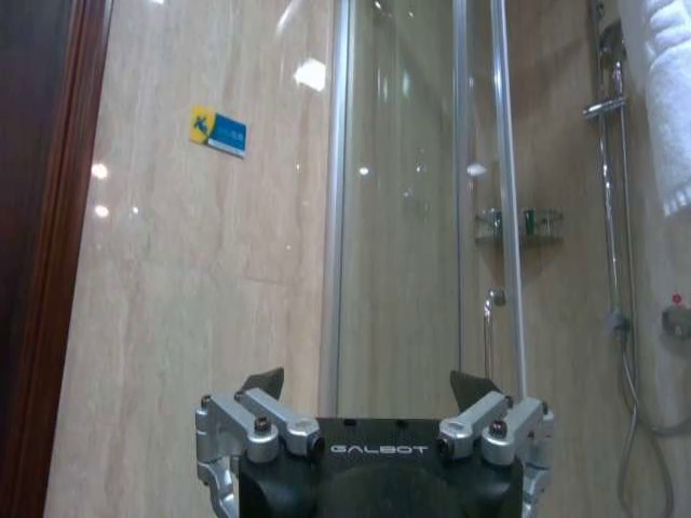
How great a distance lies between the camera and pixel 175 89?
0.720m

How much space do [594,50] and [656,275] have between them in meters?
0.587

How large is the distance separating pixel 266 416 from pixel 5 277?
73.0 centimetres

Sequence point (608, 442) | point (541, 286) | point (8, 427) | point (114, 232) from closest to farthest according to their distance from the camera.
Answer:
1. point (8, 427)
2. point (114, 232)
3. point (608, 442)
4. point (541, 286)

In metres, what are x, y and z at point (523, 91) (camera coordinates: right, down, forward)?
(0.687, -0.508, 1.404)

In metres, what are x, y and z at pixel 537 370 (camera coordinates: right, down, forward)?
(0.654, 0.293, 1.233)

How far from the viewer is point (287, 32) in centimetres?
89.2

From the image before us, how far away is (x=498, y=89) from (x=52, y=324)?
79.6cm

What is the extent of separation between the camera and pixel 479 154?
619 millimetres

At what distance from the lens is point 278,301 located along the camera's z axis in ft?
2.612

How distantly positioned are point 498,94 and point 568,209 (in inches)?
31.27

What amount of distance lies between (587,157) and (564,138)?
105 millimetres

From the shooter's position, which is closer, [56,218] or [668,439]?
[56,218]

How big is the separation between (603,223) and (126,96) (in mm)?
1321

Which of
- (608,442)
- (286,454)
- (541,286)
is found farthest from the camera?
(541,286)

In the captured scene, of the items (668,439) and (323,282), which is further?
(668,439)

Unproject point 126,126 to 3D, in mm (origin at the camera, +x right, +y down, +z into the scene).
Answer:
(-428, -190, 662)

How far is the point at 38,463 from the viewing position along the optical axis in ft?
1.728

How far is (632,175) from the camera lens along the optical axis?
1.077 meters

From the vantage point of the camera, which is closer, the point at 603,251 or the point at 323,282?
the point at 323,282

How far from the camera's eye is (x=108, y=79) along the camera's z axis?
65.4 cm

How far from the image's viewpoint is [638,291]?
1.037 meters

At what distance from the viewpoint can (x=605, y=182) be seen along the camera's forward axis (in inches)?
44.02
